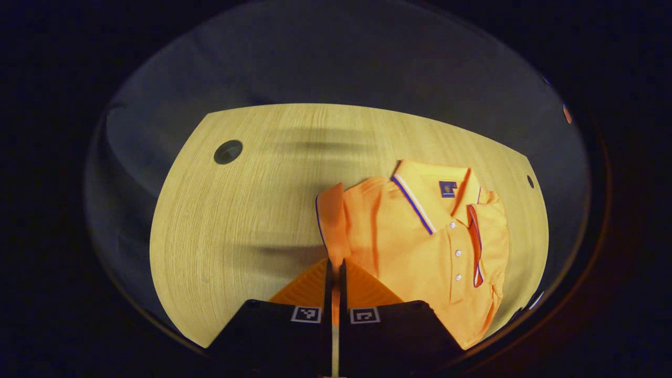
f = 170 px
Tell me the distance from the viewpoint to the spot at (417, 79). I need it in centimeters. Roughly 20.4 cm.
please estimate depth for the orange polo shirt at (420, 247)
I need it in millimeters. Roughly 175 mm.
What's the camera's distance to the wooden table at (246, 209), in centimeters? Roughly 19.4 cm.
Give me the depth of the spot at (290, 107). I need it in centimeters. Roughly 28.8 cm.
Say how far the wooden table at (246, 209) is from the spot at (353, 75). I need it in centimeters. Roughly 29.3 cm.
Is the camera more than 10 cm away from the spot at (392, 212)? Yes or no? Yes.
